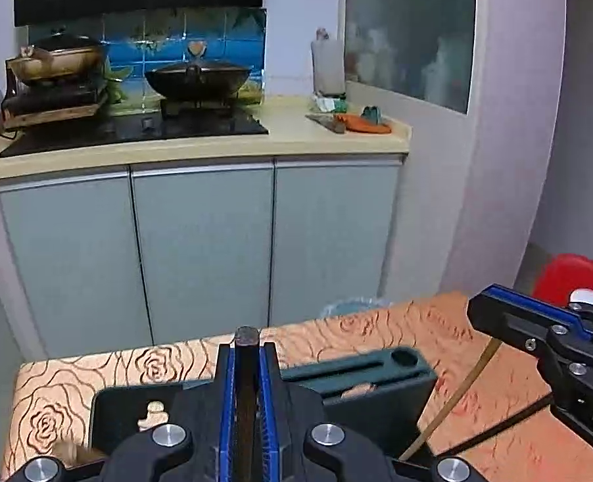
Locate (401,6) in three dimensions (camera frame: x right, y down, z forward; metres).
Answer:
(0.334, -0.694, 1.040)

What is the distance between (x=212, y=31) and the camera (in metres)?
1.310

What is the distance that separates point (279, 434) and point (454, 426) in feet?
1.316

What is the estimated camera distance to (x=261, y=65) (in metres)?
1.426

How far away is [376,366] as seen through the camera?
0.834ft

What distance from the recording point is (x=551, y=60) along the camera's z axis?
0.811m

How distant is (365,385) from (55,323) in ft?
3.699

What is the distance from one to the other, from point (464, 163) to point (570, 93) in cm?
149.8

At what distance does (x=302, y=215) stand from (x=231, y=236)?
204 millimetres

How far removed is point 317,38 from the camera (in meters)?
1.404

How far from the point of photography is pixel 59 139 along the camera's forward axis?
978 millimetres

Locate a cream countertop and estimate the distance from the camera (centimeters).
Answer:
(308, 137), 107.6 centimeters

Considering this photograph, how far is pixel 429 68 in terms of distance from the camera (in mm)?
979

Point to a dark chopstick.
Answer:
(245, 338)

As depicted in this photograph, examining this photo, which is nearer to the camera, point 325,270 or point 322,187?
point 322,187

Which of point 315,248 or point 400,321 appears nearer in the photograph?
point 400,321

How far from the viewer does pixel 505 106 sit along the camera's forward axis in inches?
32.79

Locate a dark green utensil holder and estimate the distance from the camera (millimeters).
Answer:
[373,381], 236 millimeters

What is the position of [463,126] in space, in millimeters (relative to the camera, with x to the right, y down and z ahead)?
(403, -271, 884)

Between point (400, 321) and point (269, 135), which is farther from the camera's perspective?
point (269, 135)
